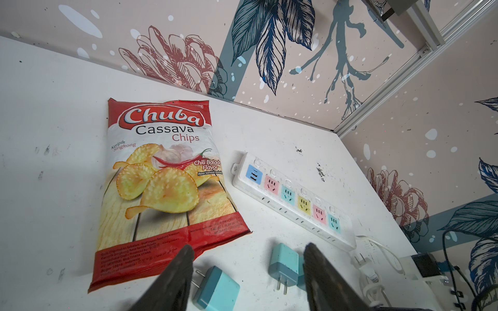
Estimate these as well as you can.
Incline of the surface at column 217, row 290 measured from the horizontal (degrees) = 4
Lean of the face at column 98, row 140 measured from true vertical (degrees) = 90
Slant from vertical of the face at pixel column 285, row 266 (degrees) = 88
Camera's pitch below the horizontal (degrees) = 40
